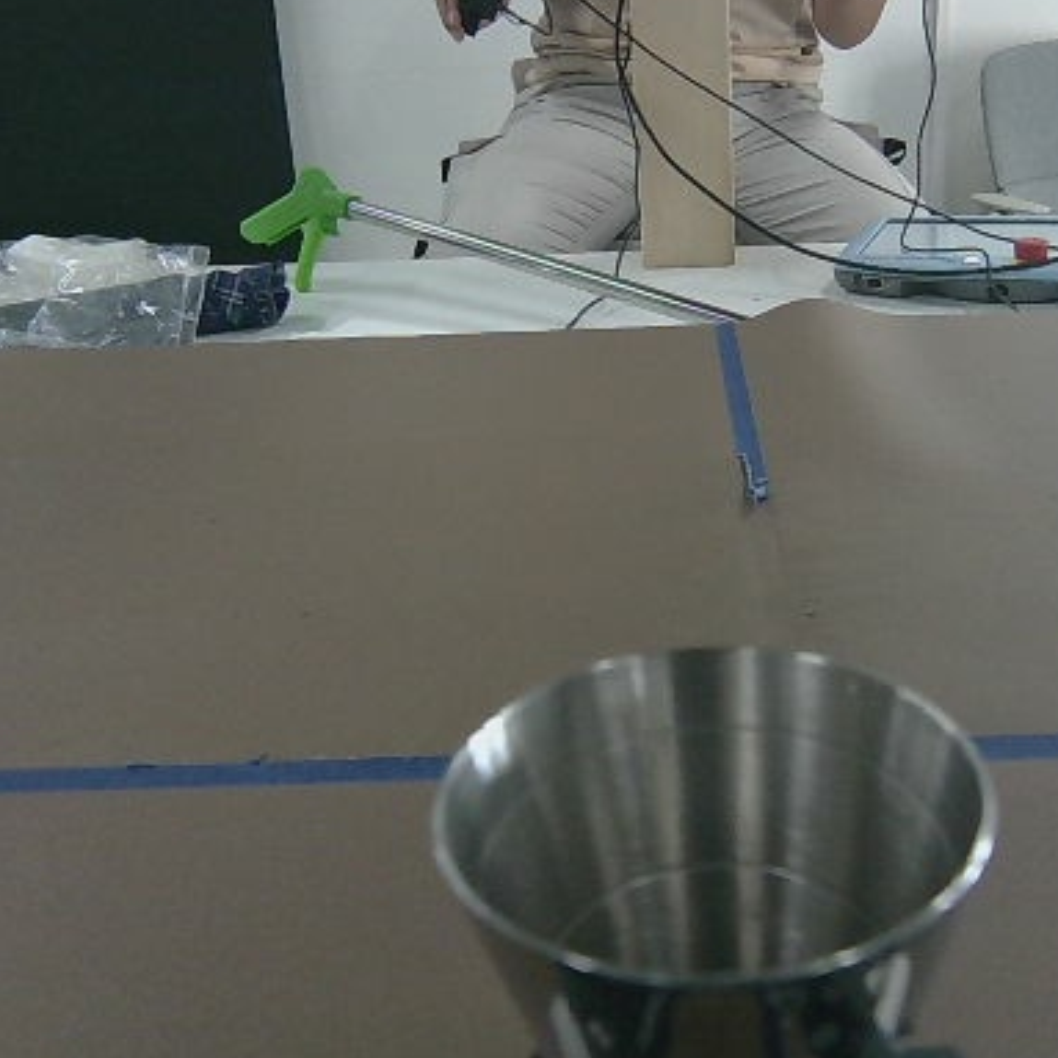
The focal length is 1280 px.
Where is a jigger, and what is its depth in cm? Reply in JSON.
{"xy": [708, 854], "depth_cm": 13.6}
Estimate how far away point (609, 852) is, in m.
0.132
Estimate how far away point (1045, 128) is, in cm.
237.5
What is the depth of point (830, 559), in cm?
41.6
